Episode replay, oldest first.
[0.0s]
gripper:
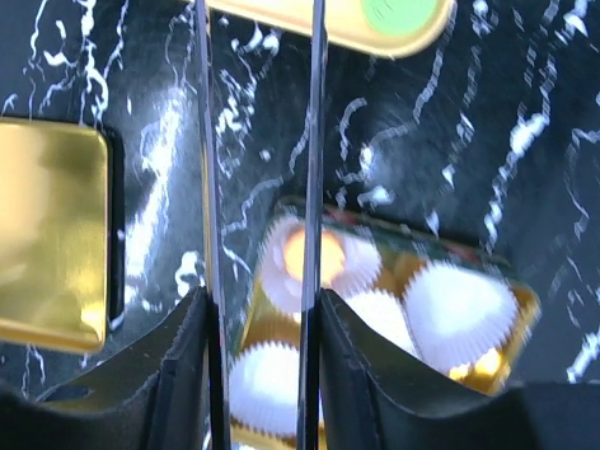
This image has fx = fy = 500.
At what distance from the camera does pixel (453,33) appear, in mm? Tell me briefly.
Around 318 mm.
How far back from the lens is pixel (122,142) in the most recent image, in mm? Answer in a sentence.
It's 350 mm away.
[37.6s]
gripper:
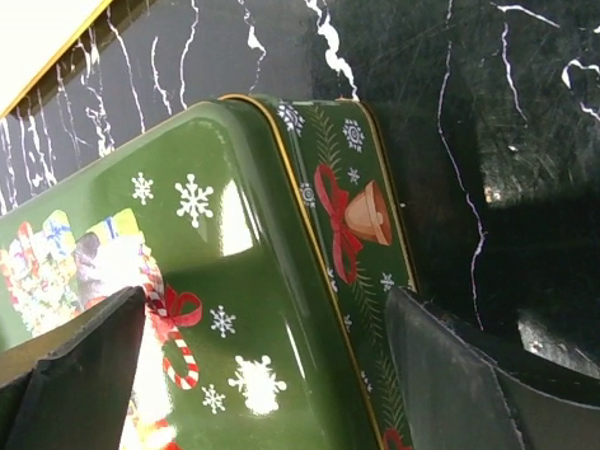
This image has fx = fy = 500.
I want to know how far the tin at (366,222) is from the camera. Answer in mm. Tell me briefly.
153 mm or so.
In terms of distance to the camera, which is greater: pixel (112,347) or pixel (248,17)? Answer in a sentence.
Pixel (248,17) is more distant.
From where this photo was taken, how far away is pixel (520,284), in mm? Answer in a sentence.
The depth is 150 mm.
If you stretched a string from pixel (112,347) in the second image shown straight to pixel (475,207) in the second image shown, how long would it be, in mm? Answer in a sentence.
They're about 112 mm apart.
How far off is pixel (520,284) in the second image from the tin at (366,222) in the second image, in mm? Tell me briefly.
Approximately 48 mm.
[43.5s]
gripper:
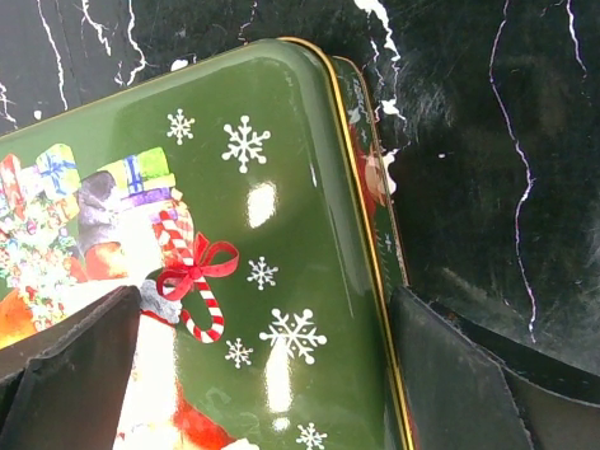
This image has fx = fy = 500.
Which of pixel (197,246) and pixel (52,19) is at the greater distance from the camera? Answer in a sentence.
Pixel (52,19) is the farther one.
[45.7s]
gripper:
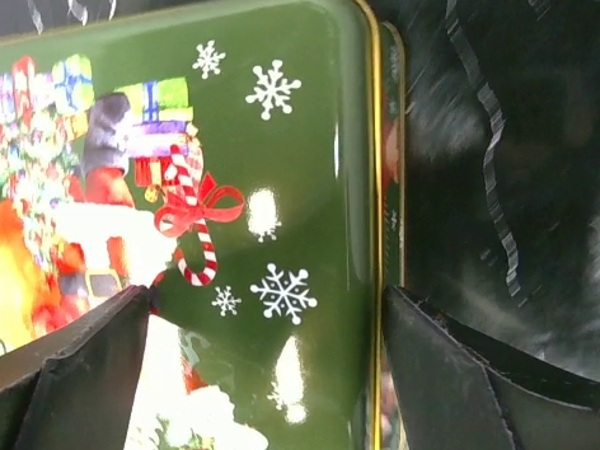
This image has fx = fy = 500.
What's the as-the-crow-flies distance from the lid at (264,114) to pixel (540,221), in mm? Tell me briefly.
Around 98 mm, point to point.
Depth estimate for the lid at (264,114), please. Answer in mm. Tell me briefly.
Roughly 124 mm from the viewpoint.
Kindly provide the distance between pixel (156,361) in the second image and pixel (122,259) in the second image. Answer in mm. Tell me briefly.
34 mm or so.
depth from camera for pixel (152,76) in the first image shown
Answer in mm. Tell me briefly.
338 mm.
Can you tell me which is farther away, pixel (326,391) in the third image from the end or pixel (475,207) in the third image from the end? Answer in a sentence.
That's pixel (475,207) in the third image from the end.
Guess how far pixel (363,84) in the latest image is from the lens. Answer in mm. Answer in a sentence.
I'd say 118 mm.
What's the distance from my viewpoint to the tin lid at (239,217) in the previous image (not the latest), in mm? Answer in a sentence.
The camera is 130 mm from the tin lid at (239,217) in the previous image (not the latest).
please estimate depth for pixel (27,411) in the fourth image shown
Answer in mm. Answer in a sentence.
The camera is 74 mm from pixel (27,411) in the fourth image shown.
